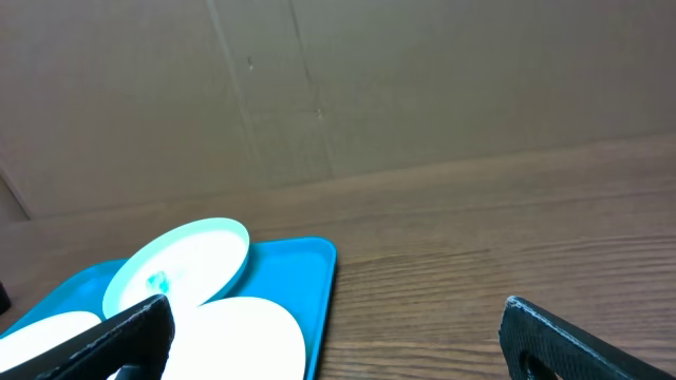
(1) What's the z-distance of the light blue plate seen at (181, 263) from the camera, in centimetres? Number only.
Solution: 47.4
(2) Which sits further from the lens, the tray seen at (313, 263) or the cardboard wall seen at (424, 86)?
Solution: cardboard wall
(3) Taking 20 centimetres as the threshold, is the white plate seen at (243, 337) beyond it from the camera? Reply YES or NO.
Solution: YES
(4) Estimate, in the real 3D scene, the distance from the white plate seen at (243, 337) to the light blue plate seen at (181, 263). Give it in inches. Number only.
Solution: 7.4
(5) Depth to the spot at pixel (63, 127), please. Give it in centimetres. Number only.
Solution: 72.6
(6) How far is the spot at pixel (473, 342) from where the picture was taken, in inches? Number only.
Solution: 11.1
